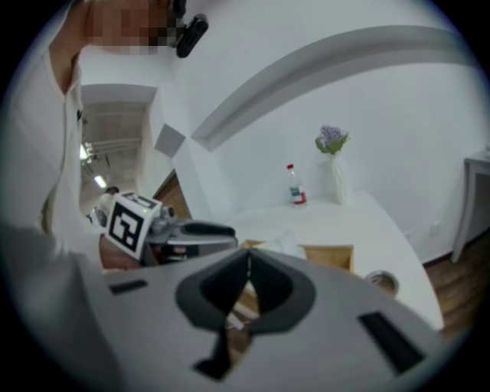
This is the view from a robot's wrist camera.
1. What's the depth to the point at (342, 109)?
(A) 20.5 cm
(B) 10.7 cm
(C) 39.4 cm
C
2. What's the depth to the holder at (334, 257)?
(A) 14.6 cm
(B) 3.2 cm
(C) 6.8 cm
A
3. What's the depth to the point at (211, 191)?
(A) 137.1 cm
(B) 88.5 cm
B
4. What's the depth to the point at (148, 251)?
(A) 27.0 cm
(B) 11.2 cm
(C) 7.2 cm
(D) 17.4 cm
B
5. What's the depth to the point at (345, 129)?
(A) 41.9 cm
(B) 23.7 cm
A
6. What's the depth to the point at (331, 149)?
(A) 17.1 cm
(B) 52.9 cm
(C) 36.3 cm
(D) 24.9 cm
C
